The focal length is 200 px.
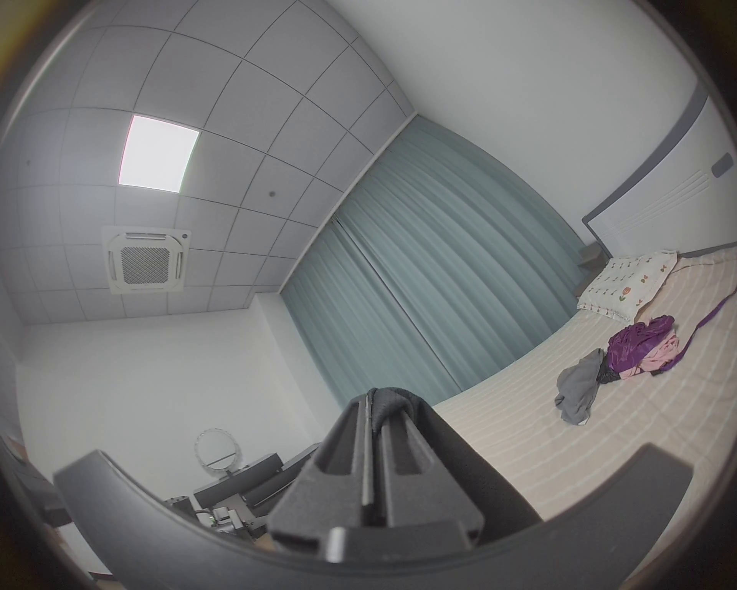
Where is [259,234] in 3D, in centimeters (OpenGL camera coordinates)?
(-128.8, 72.8, -213.1)

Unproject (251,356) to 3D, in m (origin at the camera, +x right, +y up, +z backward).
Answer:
(-1.708, -0.898, -2.607)

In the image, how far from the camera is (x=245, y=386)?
89.57 inches

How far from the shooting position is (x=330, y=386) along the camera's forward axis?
2.704 metres

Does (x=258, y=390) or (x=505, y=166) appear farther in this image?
(x=258, y=390)

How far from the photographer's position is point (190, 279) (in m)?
1.944

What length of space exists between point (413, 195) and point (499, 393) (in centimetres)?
191.8

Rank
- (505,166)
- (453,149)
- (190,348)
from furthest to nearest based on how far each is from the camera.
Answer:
(190,348)
(453,149)
(505,166)

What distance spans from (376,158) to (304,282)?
1976 mm

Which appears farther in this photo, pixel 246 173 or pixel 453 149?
pixel 453 149

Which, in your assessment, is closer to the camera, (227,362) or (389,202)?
(389,202)

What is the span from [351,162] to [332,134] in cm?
45.7

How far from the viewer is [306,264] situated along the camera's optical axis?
2887mm

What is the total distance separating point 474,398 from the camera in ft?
3.879

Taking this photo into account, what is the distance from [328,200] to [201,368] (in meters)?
2.726

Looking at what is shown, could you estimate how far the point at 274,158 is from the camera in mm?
1521

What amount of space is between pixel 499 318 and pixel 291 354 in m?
2.617

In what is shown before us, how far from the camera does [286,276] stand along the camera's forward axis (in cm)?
309.6

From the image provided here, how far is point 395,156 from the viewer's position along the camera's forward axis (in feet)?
6.645

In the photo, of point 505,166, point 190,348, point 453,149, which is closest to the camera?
point 505,166

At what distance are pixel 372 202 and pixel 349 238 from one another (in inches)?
20.79

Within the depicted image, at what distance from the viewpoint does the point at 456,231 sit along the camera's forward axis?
172.9 centimetres

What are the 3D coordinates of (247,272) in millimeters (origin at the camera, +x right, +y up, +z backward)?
(-1672, 313, -2501)
